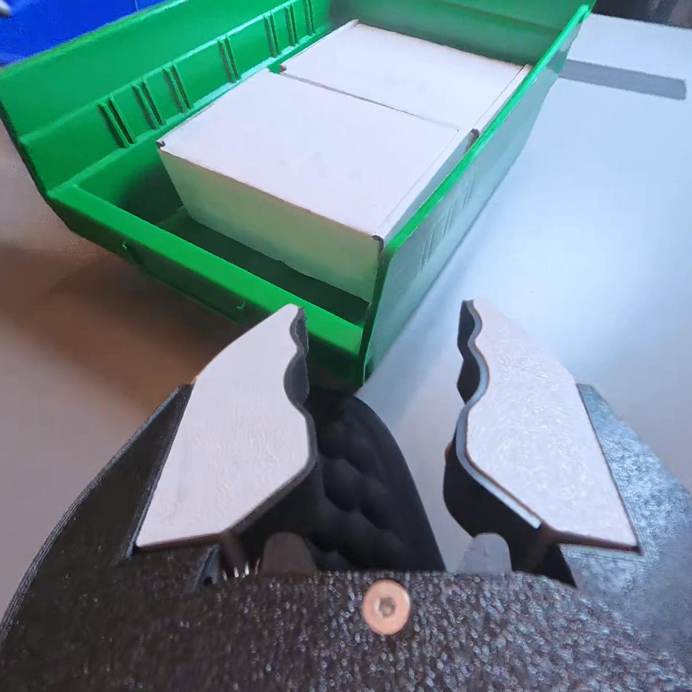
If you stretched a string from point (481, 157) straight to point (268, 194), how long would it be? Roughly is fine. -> 4 inches
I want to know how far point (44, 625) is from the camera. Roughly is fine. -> 2 inches from the camera.
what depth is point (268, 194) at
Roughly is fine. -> It's 8 inches away.
